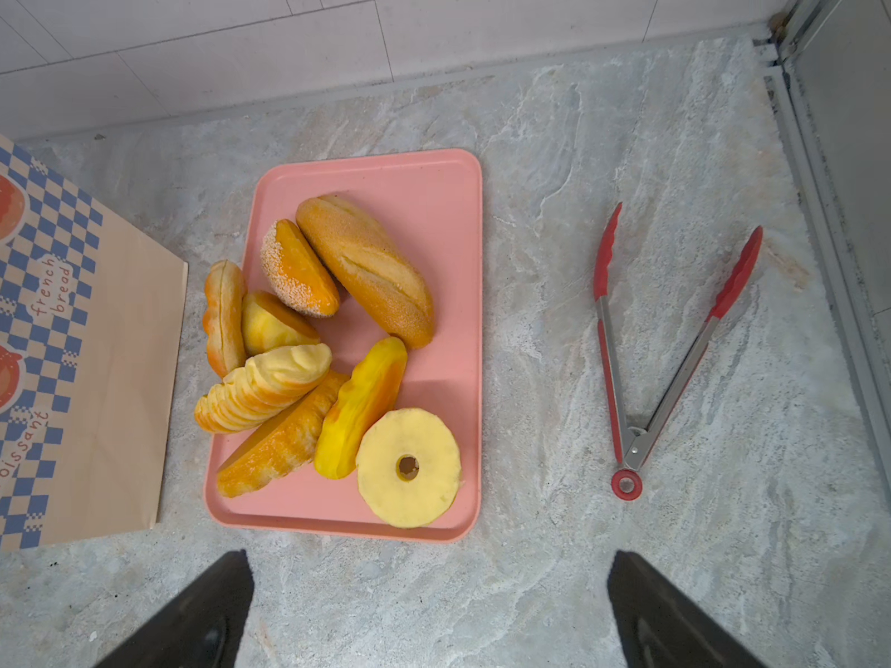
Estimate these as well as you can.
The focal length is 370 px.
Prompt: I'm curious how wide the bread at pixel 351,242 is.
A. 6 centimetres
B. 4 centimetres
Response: A

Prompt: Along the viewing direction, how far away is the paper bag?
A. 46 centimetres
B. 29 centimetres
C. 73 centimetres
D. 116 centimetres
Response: B

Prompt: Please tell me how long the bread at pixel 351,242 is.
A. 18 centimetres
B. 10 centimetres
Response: A

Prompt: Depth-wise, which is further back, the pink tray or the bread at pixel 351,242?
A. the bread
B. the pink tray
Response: B

